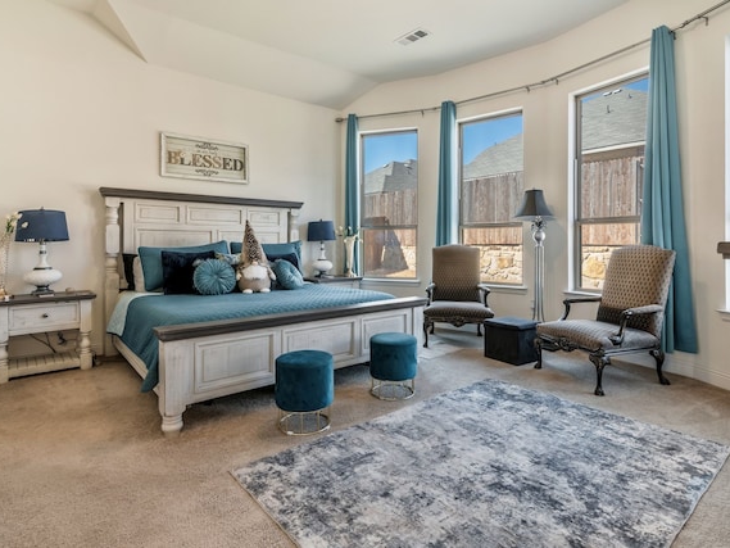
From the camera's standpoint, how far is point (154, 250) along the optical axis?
409cm

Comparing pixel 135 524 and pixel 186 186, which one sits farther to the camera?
pixel 186 186

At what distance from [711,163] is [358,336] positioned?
3.18 metres

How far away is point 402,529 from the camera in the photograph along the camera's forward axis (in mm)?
1617

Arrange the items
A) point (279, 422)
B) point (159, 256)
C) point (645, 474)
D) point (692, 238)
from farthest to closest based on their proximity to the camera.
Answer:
point (159, 256), point (692, 238), point (279, 422), point (645, 474)

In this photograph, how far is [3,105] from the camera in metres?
3.77

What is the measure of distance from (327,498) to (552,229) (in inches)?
155

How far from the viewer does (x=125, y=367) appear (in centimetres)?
389

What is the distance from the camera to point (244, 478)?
199 cm

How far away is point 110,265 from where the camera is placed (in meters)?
4.21

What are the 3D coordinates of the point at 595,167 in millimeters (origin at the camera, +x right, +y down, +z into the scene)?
(2462, -1134, 4368)

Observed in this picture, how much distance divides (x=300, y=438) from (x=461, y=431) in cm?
95

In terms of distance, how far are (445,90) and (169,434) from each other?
497 cm

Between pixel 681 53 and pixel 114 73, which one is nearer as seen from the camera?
pixel 681 53

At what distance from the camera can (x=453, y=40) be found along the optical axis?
458cm

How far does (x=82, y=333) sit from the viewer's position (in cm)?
381

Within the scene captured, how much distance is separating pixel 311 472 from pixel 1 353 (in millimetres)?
3080

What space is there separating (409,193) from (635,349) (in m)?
3.42

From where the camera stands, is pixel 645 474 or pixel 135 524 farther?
pixel 645 474

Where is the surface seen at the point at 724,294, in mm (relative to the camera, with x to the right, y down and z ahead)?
(2847, 163, 3227)

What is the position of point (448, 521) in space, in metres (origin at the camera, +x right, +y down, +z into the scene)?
(0.34, 0.99, 1.66)

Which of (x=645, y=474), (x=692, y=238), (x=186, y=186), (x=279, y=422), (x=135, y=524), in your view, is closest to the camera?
(x=135, y=524)

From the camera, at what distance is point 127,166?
4.41 metres
